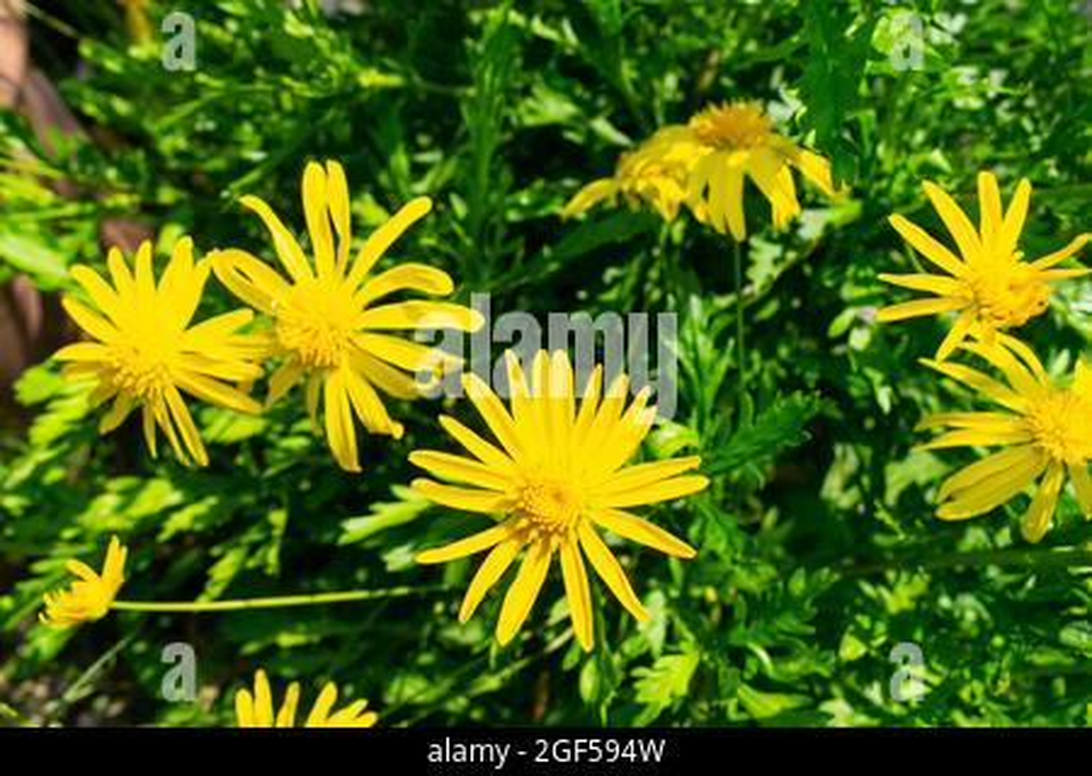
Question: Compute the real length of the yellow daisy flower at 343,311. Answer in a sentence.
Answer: At its longest, the yellow daisy flower at 343,311 measures roughly 5.0 cm.

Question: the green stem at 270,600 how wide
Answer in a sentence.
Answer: The green stem at 270,600 is roughly 0.2 cm across.

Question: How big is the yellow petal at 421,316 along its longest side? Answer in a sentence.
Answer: A ruler laid along the yellow petal at 421,316 would read about 2.2 cm.

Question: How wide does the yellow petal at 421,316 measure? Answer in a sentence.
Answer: A grasp on the yellow petal at 421,316 requires a jaw opening of about 0.5 cm.

